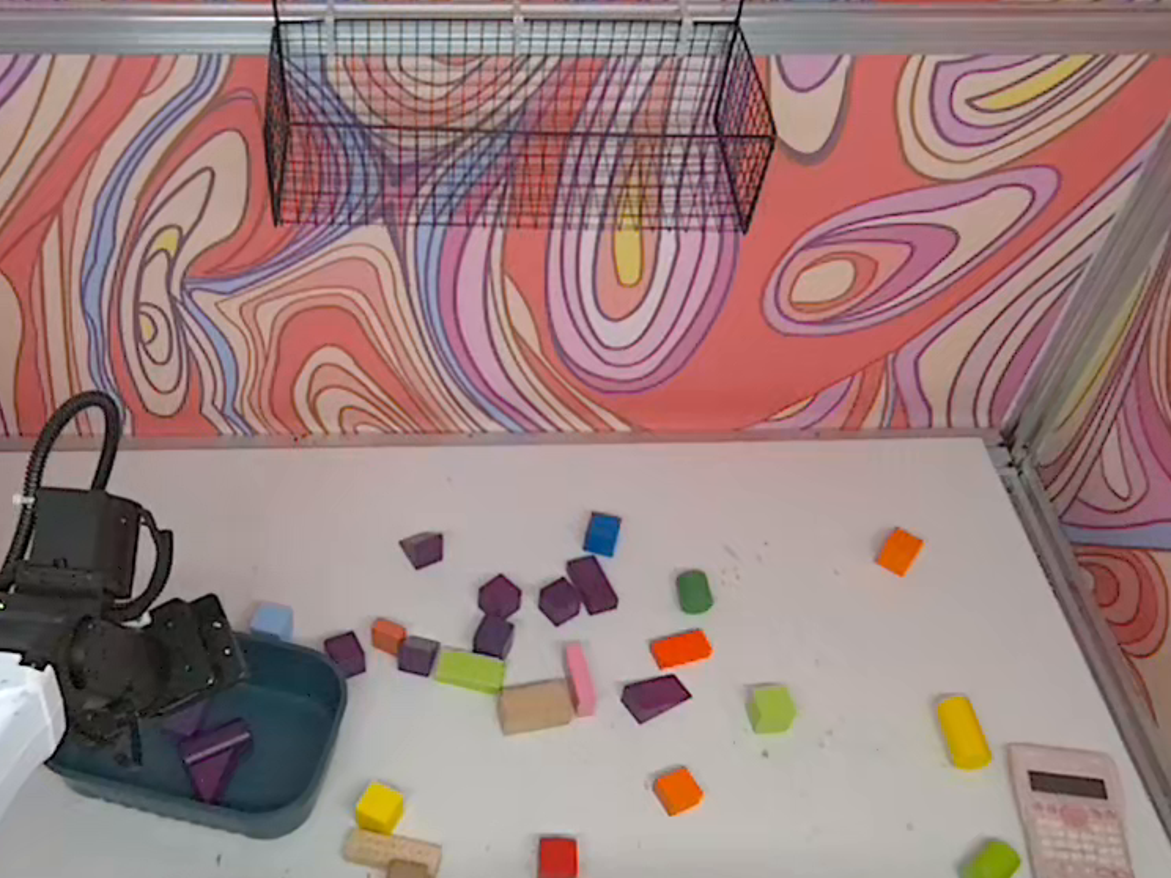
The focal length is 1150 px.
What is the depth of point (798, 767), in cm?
99.2
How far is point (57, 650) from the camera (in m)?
0.582
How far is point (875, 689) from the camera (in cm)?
101.7
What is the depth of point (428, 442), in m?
1.264
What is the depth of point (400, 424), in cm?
126.2
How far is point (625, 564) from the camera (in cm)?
112.8
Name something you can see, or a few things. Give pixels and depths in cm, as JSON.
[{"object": "purple flat brick", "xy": [646, 699], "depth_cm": 101.8}, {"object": "natural wood block", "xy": [524, 708], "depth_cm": 101.0}, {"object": "engraved wood block", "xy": [370, 848], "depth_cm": 92.2}, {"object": "purple cube brick", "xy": [595, 589], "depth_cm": 109.6}, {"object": "lime green long brick", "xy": [476, 671], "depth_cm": 104.3}]
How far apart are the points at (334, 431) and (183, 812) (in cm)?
49.0
